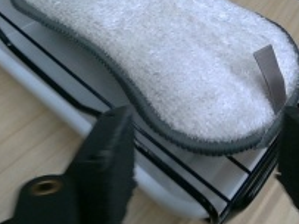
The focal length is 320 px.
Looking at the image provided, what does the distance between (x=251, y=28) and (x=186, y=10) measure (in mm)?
33

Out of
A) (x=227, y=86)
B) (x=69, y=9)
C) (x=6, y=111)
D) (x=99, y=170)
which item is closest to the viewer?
(x=99, y=170)

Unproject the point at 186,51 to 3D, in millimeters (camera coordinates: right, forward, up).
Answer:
(17, 147, 28)

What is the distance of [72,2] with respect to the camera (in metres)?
0.165

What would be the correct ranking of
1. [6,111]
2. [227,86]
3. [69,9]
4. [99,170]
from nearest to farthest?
[99,170] → [227,86] → [69,9] → [6,111]

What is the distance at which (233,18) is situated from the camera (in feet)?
0.514

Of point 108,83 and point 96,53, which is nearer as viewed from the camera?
point 96,53

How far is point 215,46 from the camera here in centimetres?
14.8

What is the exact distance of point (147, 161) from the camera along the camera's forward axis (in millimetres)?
157

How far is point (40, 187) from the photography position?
0.069 m

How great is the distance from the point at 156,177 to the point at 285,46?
0.089 meters

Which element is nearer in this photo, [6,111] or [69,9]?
[69,9]

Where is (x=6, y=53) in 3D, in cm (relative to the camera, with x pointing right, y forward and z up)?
(-7.7, 18.1, 3.2)

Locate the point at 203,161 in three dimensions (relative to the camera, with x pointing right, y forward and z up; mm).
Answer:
(31, 176, -27)

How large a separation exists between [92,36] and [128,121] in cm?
7.6

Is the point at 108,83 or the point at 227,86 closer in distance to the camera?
the point at 227,86

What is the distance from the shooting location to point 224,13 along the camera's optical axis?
6.22 inches

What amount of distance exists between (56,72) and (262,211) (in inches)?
5.54

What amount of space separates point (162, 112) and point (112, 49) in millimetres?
39

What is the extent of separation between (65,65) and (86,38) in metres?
0.050

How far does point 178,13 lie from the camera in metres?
0.158

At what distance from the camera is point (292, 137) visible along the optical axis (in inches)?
3.42

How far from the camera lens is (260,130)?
0.444 ft
